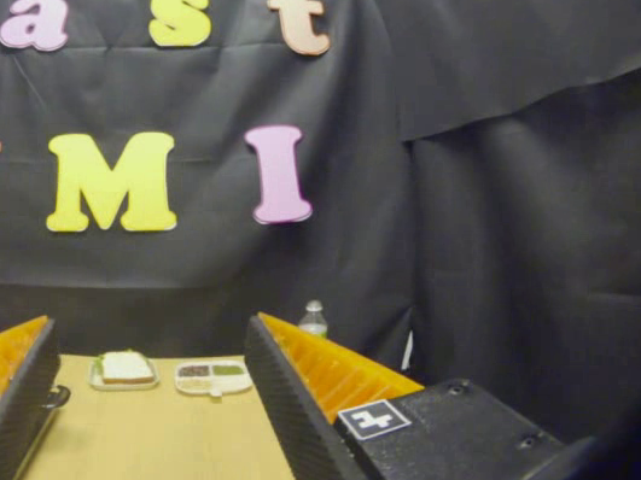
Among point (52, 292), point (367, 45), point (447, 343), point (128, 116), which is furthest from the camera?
point (367, 45)

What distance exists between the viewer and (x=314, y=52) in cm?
113.2

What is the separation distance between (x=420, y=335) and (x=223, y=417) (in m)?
0.73

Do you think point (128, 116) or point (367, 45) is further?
point (367, 45)

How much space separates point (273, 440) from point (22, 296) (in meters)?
0.77

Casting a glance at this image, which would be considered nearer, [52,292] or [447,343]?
[52,292]

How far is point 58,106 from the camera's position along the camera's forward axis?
84.6cm

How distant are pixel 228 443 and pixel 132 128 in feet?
3.05

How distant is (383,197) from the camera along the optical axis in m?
1.19

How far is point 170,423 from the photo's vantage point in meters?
0.59

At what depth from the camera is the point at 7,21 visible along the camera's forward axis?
0.72 metres

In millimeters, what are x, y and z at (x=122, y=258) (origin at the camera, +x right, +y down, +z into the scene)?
(-512, 68, 926)

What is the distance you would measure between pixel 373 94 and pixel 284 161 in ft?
1.36

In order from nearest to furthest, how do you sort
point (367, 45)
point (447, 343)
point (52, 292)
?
point (52, 292), point (447, 343), point (367, 45)

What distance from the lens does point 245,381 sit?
2.531 ft

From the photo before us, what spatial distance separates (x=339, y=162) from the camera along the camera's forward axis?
1.16m

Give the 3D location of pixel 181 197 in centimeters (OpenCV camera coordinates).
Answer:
(-37.4, -13.0, 99.3)

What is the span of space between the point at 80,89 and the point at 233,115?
18.43 inches

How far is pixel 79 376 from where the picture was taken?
68.2 cm

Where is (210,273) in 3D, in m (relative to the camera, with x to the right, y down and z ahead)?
(-0.290, 0.104, 1.015)

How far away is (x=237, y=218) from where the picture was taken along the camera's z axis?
103.8 centimetres

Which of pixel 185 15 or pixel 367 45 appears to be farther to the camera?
pixel 367 45

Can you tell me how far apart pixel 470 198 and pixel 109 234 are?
3.254 ft
